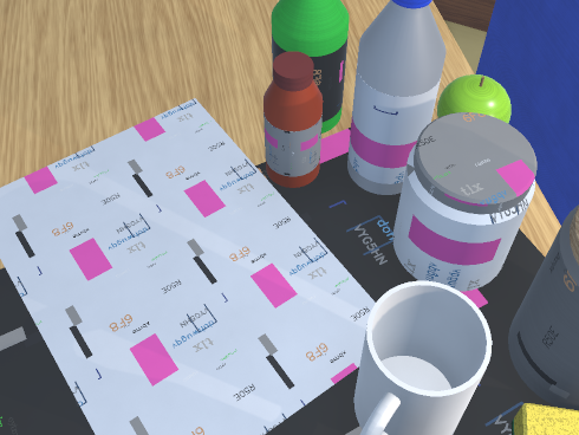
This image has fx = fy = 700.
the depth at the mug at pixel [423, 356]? Approximately 49.4cm.
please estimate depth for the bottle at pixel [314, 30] Approximately 53.8cm.
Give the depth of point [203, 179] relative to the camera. Approximately 59.9cm.
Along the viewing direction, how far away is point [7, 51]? Approximately 69.5cm.
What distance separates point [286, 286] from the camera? Approximately 53.8cm.
